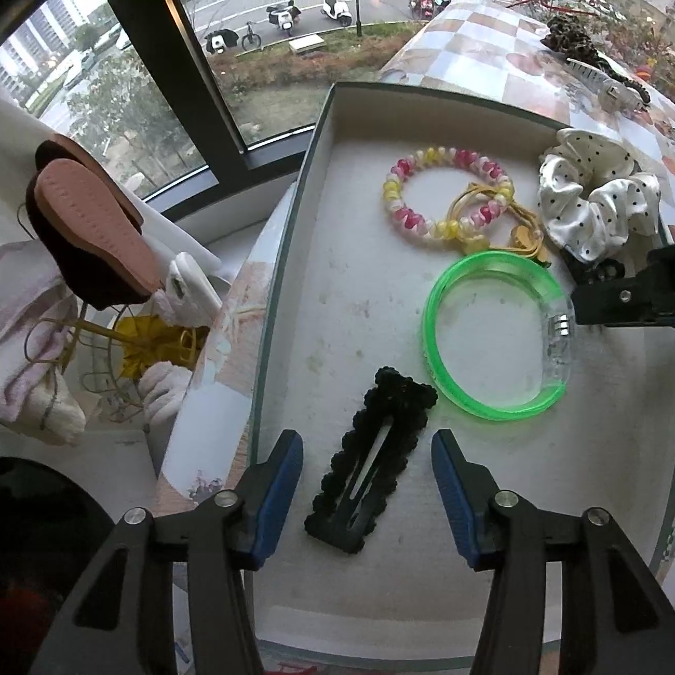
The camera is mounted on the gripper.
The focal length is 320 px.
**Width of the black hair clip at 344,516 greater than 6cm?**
no

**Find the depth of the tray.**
around 12.2cm

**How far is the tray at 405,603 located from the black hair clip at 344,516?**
around 6.1cm

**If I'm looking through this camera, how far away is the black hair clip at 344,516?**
around 12.3cm

